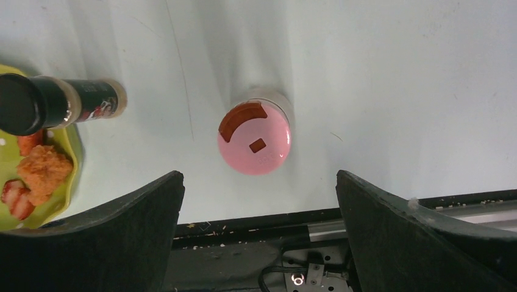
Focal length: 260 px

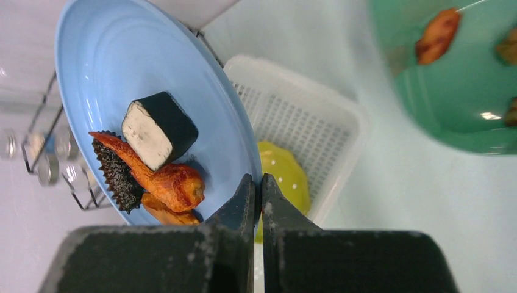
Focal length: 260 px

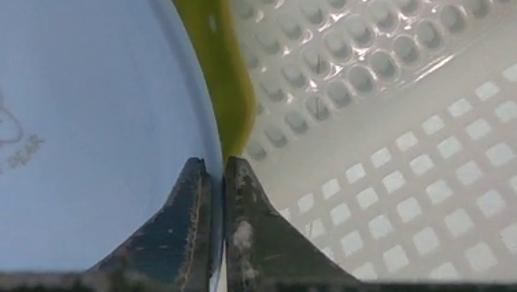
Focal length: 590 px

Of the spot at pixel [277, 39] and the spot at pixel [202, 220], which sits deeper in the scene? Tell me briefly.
The spot at pixel [277, 39] is further away.

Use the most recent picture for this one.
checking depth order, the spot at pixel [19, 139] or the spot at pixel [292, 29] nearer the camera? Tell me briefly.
The spot at pixel [19, 139] is nearer the lens.

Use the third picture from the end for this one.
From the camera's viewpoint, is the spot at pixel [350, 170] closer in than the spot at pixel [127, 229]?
No

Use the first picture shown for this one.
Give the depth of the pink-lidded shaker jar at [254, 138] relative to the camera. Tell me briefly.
I'd estimate 16.4 cm.

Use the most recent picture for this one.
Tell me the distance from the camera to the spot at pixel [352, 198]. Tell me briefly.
Maybe 20.8 cm.

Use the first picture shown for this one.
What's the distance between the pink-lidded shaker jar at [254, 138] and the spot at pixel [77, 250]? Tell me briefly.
About 11.2 cm apart.

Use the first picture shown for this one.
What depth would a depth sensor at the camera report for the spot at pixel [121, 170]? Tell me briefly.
The depth is 28.8 cm.

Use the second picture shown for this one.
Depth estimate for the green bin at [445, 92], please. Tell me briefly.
Around 36.4 cm.

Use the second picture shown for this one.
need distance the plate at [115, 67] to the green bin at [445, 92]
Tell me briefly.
Straight line: 40.4 cm.

